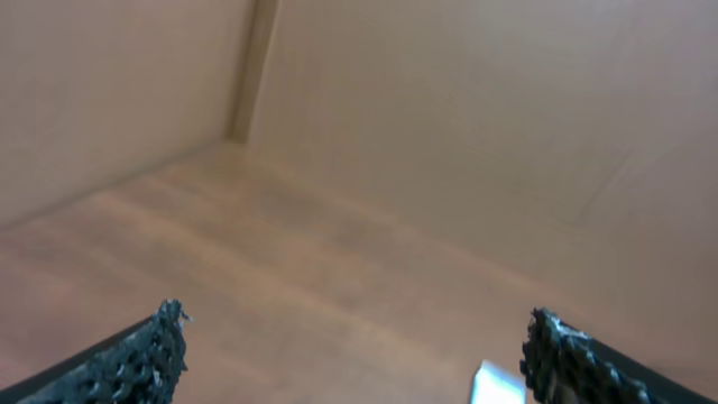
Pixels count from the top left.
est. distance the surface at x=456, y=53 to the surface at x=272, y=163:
515 mm
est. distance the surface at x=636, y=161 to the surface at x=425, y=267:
476 mm
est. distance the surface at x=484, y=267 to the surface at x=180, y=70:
785 mm
